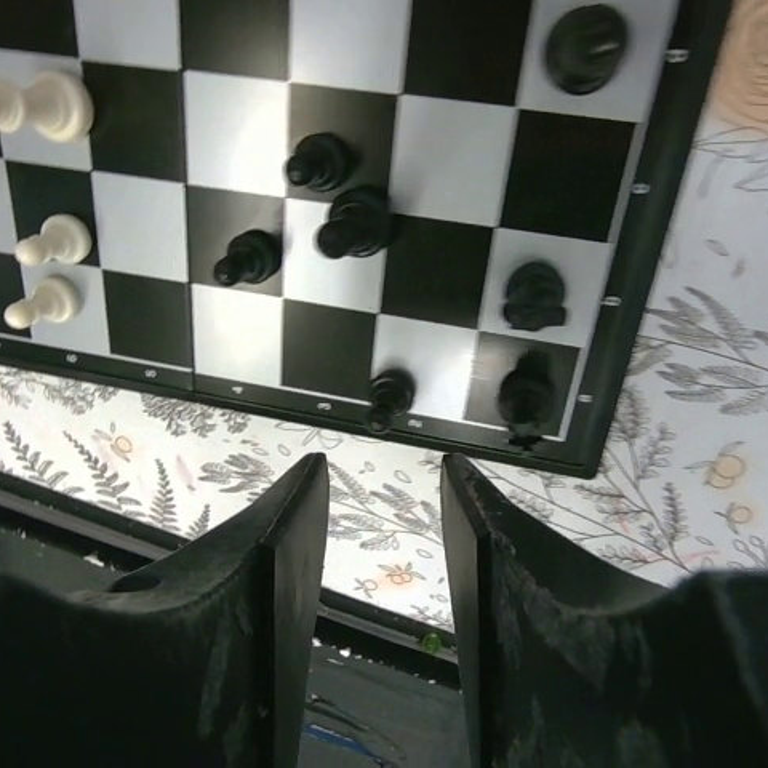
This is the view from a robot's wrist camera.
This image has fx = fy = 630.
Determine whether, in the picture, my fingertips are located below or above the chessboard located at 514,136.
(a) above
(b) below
b
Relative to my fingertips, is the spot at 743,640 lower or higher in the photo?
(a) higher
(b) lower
b
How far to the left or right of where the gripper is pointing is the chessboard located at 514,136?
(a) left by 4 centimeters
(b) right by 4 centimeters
b
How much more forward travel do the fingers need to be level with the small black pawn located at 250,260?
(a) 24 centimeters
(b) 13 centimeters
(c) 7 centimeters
c
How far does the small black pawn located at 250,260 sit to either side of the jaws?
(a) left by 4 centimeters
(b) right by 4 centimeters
a
